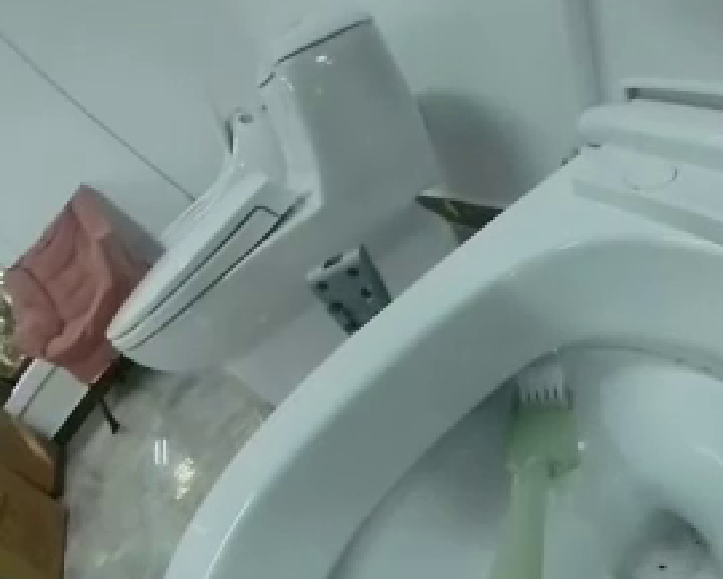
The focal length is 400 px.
What distance is pixel (314, 540) from the camera at? Spell it out. Answer: Twenty-two centimetres.
distance camera pixel (333, 473)
Spell it out. Answer: Twenty-three centimetres.
farther from camera: pixel (258, 138) or pixel (266, 210)? Answer: Pixel (258, 138).
Identify whichever of pixel (266, 180) and pixel (344, 502) lies farther from the camera. Answer: Pixel (266, 180).
What's the camera's distance to pixel (630, 545)? Spell it out. Answer: Twenty-seven centimetres.
